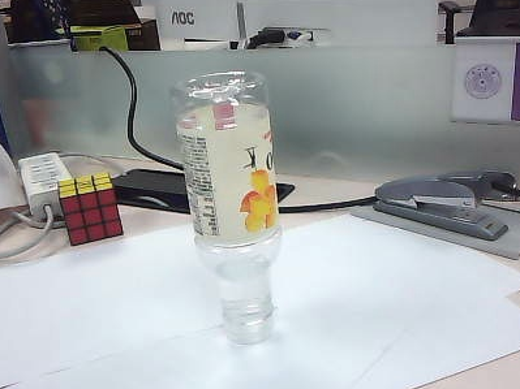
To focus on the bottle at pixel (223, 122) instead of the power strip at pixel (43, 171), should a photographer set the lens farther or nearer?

Nearer

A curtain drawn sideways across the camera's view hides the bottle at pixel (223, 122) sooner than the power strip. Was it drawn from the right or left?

Right

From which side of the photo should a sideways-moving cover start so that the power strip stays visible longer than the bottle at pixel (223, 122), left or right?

Right

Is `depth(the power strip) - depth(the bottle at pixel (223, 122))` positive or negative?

Positive

